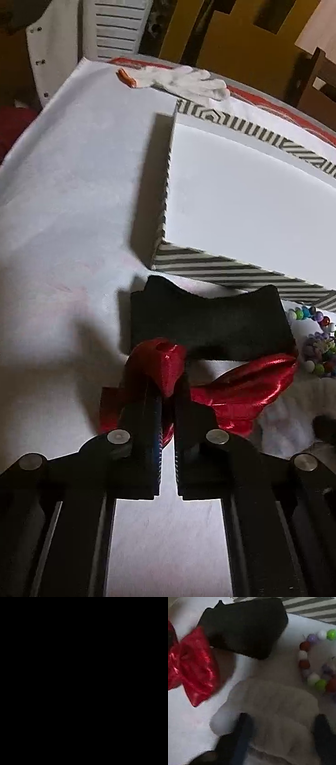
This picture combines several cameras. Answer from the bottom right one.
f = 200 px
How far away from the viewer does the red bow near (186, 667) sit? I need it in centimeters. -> 14.4
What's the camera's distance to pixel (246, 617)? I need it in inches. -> 6.0
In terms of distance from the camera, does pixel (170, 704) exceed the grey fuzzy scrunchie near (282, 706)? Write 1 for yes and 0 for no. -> 1
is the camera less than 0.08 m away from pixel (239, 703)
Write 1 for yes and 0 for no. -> 0
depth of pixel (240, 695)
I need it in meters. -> 0.131
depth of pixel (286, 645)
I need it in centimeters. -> 17.0
